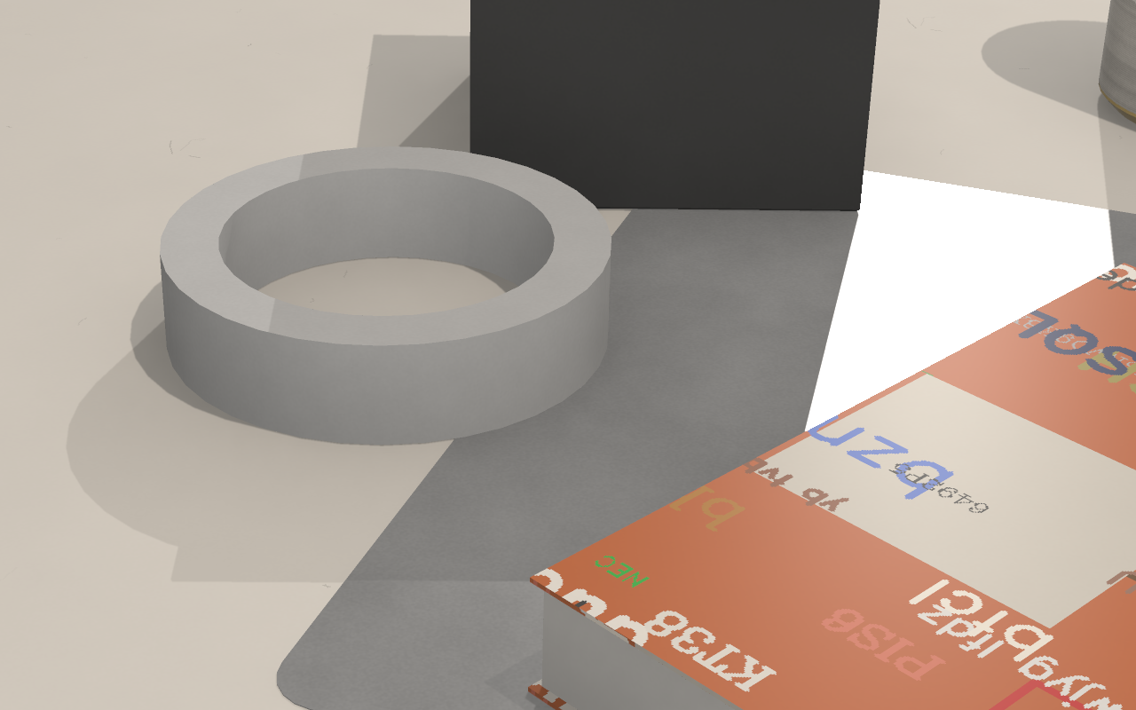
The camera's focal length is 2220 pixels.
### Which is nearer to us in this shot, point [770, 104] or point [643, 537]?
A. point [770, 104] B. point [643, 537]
B

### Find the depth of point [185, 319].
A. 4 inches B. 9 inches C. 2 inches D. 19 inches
D

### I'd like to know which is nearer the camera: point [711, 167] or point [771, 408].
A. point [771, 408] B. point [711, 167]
A

